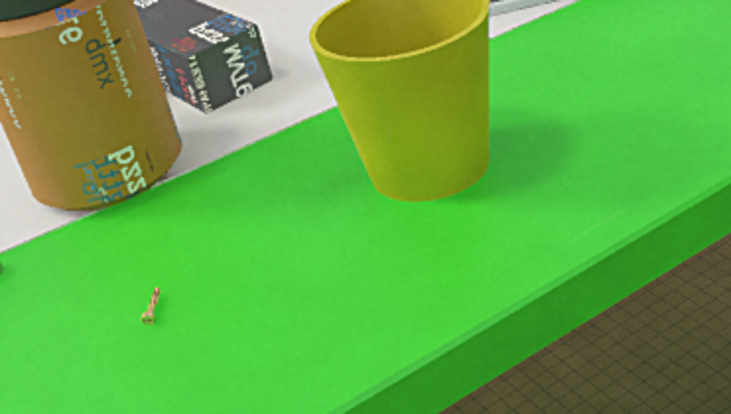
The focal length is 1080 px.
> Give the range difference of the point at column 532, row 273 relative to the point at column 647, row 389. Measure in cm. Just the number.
-84.5
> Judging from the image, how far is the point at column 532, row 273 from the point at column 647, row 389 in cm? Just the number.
90.5
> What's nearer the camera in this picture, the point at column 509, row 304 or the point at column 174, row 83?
point at column 509, row 304
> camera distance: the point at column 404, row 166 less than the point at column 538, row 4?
Yep.
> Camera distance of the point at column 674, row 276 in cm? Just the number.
142.2
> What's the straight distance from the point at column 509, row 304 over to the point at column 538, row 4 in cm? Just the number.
26.8
